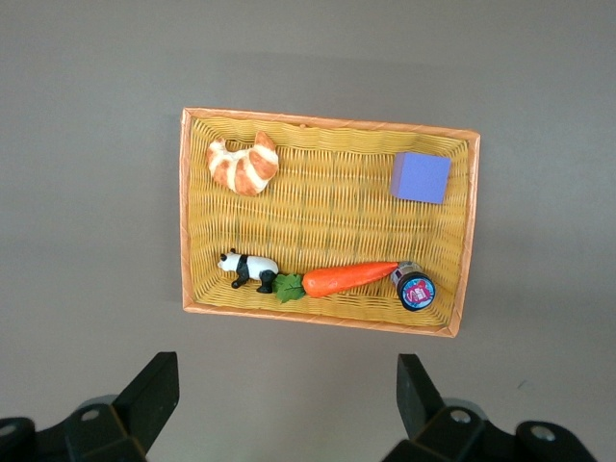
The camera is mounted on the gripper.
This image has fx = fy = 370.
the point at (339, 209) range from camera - 56.3 centimeters
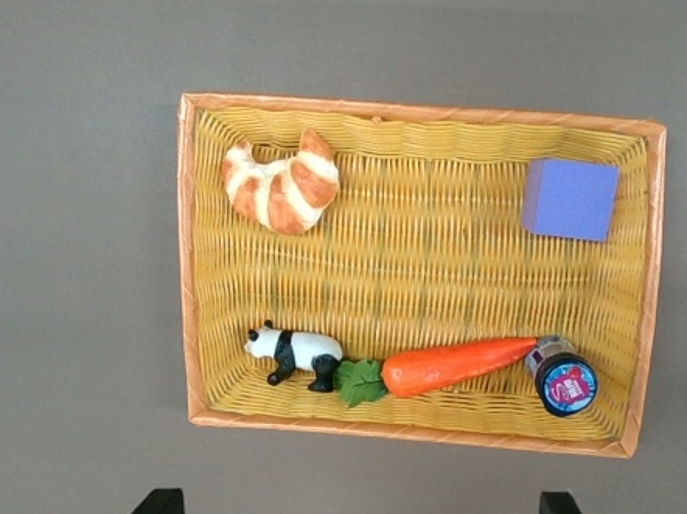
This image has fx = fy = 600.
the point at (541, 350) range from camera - 51.6 centimeters
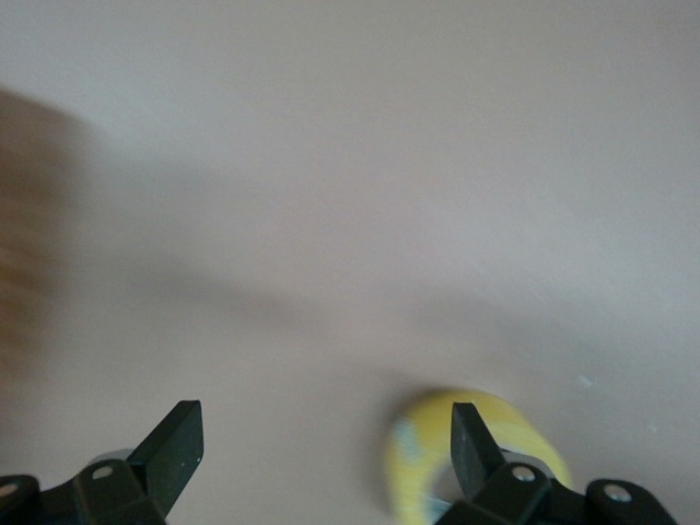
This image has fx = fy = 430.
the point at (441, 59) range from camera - 28.0 centimeters
